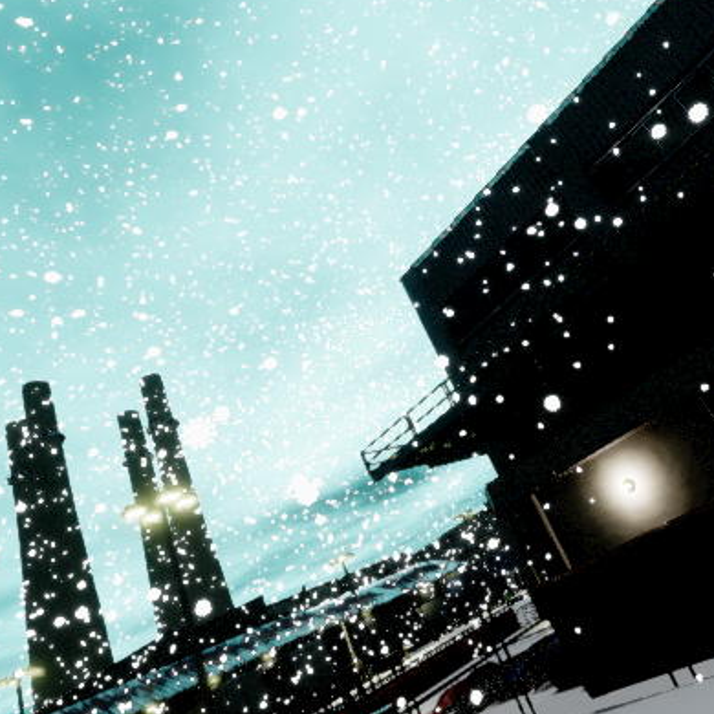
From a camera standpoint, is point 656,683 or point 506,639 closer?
point 656,683

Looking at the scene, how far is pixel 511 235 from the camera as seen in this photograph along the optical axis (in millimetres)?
20844

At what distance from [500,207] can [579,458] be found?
31.6ft

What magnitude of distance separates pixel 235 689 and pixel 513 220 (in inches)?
1309

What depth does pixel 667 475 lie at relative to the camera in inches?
659

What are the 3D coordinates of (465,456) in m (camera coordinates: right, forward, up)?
(4.97, 25.51, -4.27)

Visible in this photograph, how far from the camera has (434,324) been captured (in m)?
23.8

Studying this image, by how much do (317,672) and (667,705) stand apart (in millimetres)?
37451

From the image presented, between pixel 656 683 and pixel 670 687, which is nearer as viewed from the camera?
pixel 670 687

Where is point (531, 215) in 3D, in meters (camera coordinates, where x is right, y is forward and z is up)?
(6.41, 20.11, 5.18)

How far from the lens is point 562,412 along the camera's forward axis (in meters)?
19.5

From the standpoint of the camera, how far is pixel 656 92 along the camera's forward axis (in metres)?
16.4

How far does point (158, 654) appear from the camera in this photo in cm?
5223

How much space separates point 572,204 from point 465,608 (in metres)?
68.2

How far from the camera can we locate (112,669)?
5022 centimetres

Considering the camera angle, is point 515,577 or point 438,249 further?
point 515,577

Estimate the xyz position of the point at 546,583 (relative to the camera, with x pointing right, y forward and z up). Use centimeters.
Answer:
(353, 1052, -408)

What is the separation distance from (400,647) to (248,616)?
16.9 m

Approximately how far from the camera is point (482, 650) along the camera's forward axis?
87.7ft

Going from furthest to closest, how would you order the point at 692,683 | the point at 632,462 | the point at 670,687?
1. the point at 632,462
2. the point at 670,687
3. the point at 692,683

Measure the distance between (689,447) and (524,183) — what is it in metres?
10.6

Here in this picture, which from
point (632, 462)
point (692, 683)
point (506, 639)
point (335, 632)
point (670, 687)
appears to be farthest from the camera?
point (335, 632)

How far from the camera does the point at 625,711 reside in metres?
8.99
